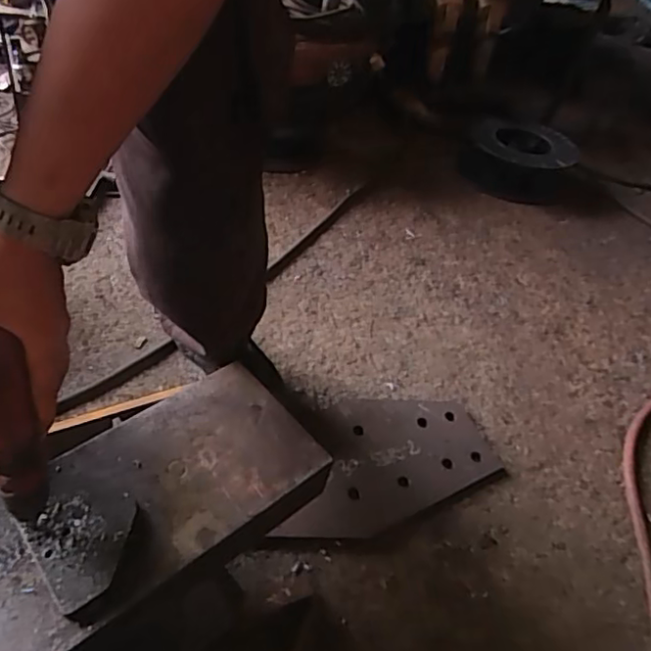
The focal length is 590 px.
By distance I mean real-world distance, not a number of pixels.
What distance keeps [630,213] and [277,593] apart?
1.35 meters

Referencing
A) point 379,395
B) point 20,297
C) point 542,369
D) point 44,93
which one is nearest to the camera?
point 44,93

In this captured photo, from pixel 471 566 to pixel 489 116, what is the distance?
50.50 inches

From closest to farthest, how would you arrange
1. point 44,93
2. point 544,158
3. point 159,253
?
point 44,93, point 159,253, point 544,158

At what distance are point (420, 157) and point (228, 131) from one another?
1244 mm

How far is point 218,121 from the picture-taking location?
51.0 cm

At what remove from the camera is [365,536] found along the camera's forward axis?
0.83 meters

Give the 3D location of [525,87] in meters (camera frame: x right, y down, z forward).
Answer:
(0.544, -0.675, 1.751)

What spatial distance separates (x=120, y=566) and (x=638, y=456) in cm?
82.8

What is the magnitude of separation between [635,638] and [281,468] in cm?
47.9

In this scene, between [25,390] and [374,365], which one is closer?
[25,390]

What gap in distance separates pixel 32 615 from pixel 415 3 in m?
1.68

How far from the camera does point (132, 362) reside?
96.5 centimetres

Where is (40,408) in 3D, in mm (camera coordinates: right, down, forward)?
(-211, 61, 412)

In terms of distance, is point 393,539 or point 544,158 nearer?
point 393,539

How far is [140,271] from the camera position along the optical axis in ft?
2.16

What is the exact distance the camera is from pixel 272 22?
49.8cm

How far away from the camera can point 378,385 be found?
103.5 centimetres

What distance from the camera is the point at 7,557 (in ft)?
1.74

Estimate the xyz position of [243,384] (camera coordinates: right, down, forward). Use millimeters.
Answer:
(-107, 71, 734)

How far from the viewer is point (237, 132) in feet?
1.70

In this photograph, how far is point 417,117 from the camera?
1.70 meters

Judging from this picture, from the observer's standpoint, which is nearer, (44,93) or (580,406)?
(44,93)
